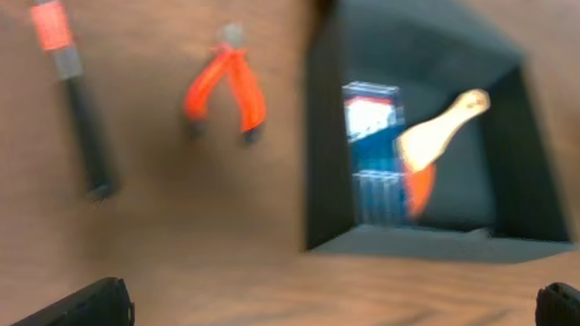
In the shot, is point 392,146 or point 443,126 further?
point 443,126

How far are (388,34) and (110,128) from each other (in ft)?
0.743

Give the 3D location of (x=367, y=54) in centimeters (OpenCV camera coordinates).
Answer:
(7.1, -9.8, 37.2)

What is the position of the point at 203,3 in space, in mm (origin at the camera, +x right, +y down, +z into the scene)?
(-72, -135, 359)

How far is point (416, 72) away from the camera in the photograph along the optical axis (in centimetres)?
39.9

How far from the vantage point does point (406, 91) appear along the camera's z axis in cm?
39.8

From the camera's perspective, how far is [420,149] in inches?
13.74

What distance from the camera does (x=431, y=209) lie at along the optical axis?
35.2cm

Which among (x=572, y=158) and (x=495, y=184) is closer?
(x=495, y=184)

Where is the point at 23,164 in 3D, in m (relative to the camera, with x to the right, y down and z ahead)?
(-0.156, 0.001, 0.264)

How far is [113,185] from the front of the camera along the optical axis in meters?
0.275

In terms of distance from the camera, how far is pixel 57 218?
0.258 metres

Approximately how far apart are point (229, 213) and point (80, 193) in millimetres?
91

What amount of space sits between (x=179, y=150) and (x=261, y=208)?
0.229 ft

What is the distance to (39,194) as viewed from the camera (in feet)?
0.853

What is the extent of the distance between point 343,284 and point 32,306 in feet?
0.611

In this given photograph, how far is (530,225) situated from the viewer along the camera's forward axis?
335 mm

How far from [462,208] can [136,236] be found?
269mm

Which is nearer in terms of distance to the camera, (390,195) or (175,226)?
(175,226)

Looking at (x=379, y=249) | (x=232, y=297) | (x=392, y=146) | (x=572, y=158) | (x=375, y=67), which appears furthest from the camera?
(x=572, y=158)

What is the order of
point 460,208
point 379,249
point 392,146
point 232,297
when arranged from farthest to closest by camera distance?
1. point 460,208
2. point 392,146
3. point 379,249
4. point 232,297

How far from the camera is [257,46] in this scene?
1.182ft

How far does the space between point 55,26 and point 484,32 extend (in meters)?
0.340
